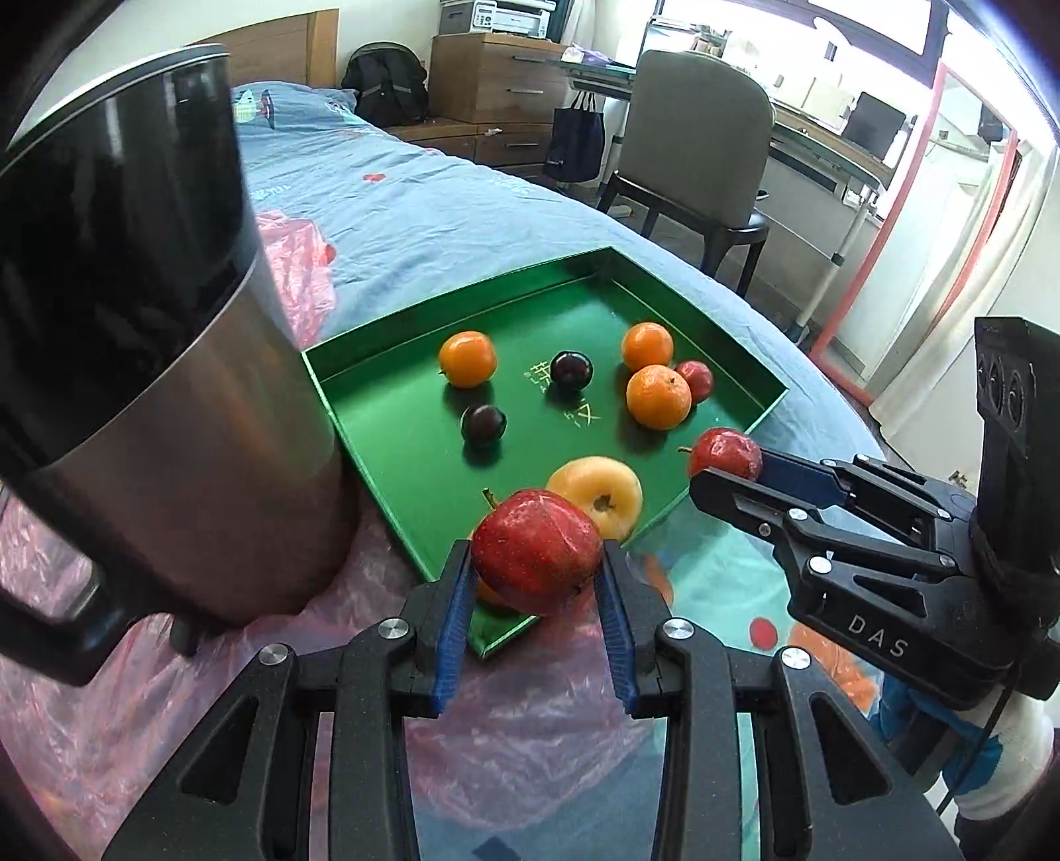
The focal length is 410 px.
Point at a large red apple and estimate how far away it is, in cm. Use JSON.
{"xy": [535, 551], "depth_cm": 9.9}
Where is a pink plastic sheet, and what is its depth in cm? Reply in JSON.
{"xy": [535, 724], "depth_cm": 15.4}
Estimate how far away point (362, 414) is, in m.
0.251
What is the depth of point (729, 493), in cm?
14.1
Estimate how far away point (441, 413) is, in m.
0.260
